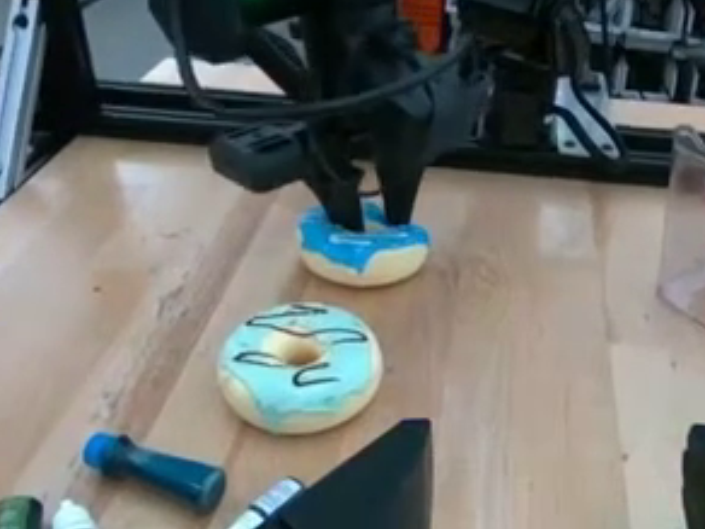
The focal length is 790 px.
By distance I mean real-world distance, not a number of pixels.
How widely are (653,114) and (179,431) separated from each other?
0.557 m

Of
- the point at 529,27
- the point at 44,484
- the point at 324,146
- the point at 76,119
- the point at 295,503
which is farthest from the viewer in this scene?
the point at 76,119

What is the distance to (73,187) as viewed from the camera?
2.063ft

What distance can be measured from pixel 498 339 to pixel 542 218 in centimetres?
15.2

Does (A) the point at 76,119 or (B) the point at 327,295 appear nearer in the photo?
(B) the point at 327,295

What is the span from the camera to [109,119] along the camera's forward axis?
0.687m

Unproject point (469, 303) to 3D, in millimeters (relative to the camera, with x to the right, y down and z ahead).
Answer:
(75, 25, 483)

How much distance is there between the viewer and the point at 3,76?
0.623 meters

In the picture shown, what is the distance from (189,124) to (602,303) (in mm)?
380

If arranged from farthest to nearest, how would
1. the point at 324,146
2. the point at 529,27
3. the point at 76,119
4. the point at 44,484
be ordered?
the point at 76,119 > the point at 529,27 > the point at 324,146 > the point at 44,484

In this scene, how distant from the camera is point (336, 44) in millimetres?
429

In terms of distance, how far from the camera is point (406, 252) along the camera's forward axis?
492mm

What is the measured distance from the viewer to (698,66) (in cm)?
213.6

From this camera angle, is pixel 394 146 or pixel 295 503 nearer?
pixel 295 503

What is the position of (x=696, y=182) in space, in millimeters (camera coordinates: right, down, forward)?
(207, -50, 442)

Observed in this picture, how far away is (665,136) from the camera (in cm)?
63.3

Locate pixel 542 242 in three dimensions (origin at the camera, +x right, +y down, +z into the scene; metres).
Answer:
(0.137, -0.016, 0.542)

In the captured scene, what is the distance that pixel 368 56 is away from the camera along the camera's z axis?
42.9cm

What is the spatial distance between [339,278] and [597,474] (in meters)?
0.207

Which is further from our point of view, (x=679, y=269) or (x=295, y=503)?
(x=679, y=269)

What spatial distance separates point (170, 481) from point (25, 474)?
7.6 cm

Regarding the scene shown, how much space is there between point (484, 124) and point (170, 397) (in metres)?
0.338

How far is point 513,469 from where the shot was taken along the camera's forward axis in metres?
0.363
